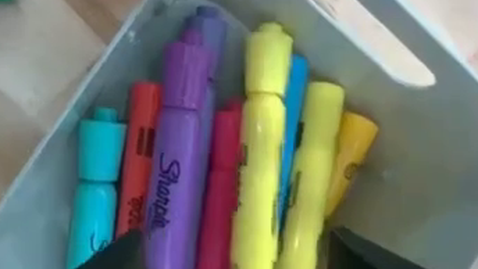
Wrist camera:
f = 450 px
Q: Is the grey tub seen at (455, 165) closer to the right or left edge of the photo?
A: right
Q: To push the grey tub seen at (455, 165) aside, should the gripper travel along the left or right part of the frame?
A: right
